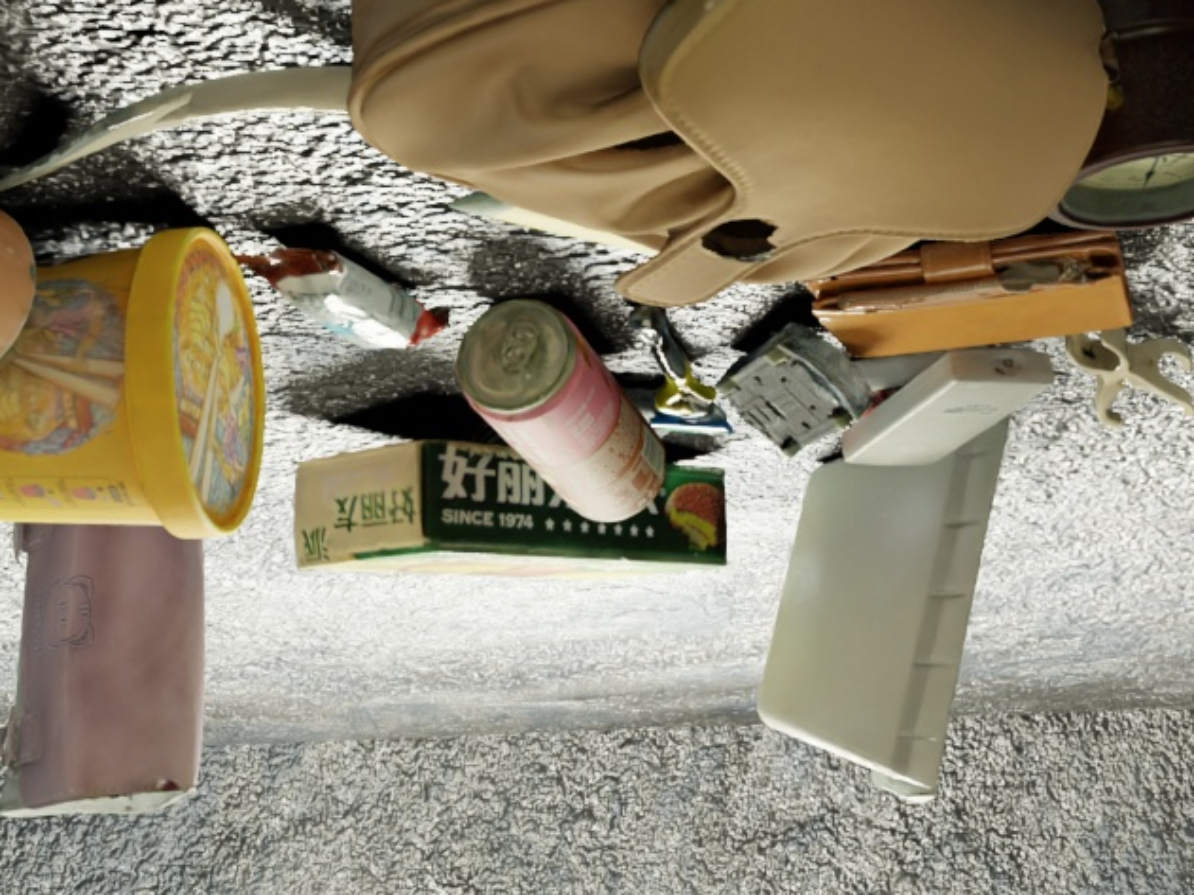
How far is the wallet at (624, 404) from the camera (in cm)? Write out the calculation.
Edge pixels: (485, 422), (653, 413)
True span across the line of sight ≈ 9.1 cm
Apparent span = √((653 - 485)² + (422 - 413)²) = 168 px
Focal length ≈ 1740 px
Depth = focal length × true span / apparent span = 1740 × 9.1 / 168 = 94.2 cm
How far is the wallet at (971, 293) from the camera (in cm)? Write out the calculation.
Edge pixels: (814, 314), (1127, 276)
True span across the line of sight ≈ 13.6 cm
Apparent span = √((1127 - 814)² + (314 - 276)²) = 315 px
Depth = focal length × true span / apparent span = 1740 × 13.6 / 315 = 75.1 cm
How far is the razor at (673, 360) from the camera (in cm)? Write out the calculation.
Edge pixels: (639, 305), (694, 435)
True span across the line of sight ≈ 6.8 cm
Apparent span = √((694 - 639)² + (435 - 305)²) = 141 px
Depth = focal length × true span / apparent span = 1740 × 6.8 / 141 = 83.9 cm
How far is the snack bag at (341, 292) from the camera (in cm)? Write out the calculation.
Edge pixels: (246, 254), (414, 346)
True span across the line of sight ≈ 7.9 cm
Apparent span = √((414 - 246)² + (346 - 254)²) = 192 px
Depth = focal length × true span / apparent span = 1740 × 7.9 / 192 = 71.6 cm
